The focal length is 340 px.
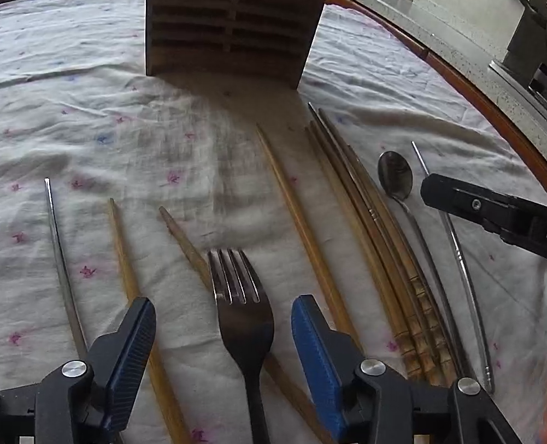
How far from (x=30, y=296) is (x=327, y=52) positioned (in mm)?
409

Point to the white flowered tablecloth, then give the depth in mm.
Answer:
(1, 118), 181 mm

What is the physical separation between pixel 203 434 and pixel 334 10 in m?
0.690

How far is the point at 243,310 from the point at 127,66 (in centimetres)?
24.0

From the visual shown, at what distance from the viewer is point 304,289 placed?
165mm

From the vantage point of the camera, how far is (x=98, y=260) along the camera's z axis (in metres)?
0.142

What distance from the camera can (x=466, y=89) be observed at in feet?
1.529

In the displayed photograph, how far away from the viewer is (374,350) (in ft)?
0.500

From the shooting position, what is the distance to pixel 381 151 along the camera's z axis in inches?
10.54

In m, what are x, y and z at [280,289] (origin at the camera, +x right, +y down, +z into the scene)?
(0.004, 0.032, 0.161)

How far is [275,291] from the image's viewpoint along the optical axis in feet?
0.524

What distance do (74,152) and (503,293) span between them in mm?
311

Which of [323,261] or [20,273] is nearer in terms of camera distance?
[20,273]

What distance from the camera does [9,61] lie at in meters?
0.232

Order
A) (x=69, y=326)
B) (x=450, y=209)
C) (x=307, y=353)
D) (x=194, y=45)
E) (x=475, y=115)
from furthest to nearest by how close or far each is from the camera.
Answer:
(x=475, y=115) > (x=194, y=45) > (x=450, y=209) > (x=69, y=326) > (x=307, y=353)

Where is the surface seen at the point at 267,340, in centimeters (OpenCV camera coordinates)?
(-0.2, 5.0, 13.7)

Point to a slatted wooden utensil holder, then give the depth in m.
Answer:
[236, 8], 0.229 m

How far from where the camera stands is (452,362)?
0.152 m

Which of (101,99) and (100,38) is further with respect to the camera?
(100,38)

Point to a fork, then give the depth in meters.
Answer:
(241, 309), 0.143 meters
